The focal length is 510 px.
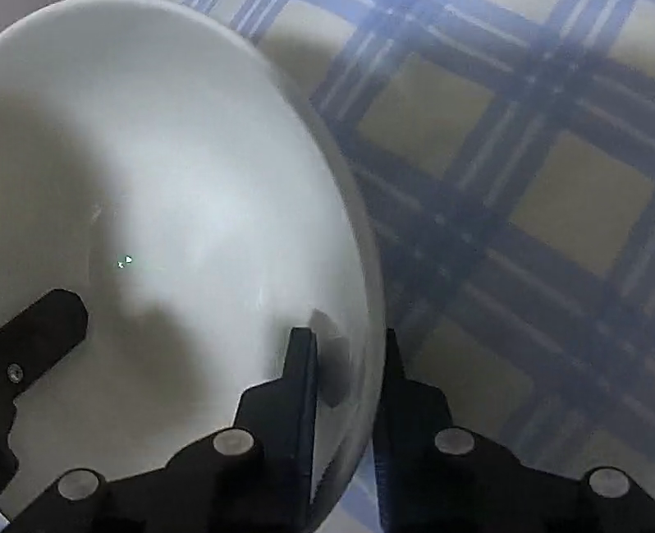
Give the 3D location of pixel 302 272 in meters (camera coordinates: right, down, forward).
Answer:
(-0.006, 0.001, 0.127)

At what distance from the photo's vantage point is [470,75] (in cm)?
13.1

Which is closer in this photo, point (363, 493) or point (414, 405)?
point (414, 405)

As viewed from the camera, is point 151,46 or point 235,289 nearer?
point 151,46

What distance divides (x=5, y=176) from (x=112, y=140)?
37mm

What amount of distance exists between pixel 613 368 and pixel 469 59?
0.09 metres

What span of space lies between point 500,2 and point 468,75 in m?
0.03

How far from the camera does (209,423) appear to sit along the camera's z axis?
144mm

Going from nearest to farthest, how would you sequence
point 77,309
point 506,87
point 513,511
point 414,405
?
point 513,511 → point 414,405 → point 506,87 → point 77,309

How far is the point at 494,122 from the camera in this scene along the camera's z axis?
0.415 ft

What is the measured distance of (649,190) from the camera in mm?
110

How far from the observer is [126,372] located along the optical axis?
151mm

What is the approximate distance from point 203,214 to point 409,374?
0.238 ft

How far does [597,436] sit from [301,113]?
102 mm

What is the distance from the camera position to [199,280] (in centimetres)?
14.7

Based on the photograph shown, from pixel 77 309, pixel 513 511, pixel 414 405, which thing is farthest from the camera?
pixel 77 309

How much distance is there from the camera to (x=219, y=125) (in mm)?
122

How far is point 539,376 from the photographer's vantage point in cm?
11.4

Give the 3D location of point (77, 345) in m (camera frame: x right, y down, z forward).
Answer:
(-0.082, 0.028, 0.152)

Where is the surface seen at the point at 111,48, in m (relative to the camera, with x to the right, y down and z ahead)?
(-0.054, -0.053, 0.109)

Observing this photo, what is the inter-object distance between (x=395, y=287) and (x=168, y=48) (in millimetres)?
82

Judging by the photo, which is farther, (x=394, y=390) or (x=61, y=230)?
(x=61, y=230)

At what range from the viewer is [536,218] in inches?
4.71
